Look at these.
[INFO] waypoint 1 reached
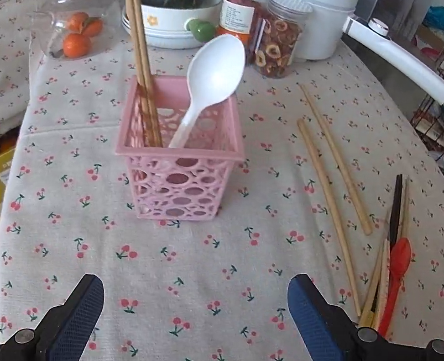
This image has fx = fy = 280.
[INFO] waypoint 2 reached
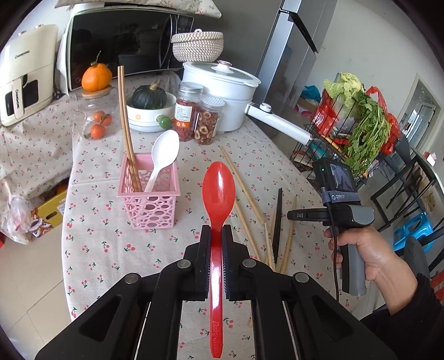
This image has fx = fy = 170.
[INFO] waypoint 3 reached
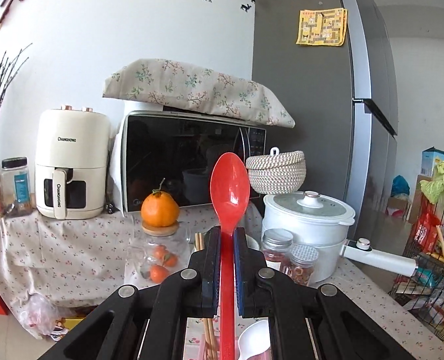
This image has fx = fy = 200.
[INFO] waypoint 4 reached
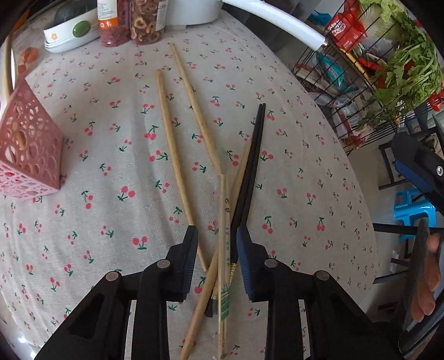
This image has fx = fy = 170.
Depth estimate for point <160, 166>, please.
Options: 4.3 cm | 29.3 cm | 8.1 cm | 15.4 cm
15.4 cm
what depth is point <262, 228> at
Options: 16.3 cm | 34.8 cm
16.3 cm
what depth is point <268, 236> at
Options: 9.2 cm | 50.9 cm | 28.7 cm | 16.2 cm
16.2 cm
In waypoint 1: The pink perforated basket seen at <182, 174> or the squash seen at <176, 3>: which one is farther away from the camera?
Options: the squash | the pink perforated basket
the squash
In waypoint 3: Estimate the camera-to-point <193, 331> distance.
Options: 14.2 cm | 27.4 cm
27.4 cm
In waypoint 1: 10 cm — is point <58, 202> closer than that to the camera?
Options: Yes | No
No
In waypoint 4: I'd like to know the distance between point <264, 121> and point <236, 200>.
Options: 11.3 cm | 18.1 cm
11.3 cm
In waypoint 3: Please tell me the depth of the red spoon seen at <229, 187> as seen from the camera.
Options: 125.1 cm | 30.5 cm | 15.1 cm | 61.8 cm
15.1 cm
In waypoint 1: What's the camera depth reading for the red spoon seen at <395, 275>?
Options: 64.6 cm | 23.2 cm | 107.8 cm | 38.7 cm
23.2 cm
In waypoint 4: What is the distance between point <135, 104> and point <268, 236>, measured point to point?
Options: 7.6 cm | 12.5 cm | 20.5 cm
20.5 cm
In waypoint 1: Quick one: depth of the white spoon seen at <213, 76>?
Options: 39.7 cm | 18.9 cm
18.9 cm
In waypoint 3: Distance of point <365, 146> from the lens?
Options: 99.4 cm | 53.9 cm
53.9 cm
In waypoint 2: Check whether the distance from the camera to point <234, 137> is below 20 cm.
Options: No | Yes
No
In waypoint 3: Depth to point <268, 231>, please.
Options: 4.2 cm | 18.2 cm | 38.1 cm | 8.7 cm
38.1 cm
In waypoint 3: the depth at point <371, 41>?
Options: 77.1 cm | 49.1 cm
49.1 cm
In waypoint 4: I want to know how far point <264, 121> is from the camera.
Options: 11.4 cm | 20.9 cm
20.9 cm
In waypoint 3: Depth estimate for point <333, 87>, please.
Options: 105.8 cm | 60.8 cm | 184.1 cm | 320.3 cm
60.8 cm
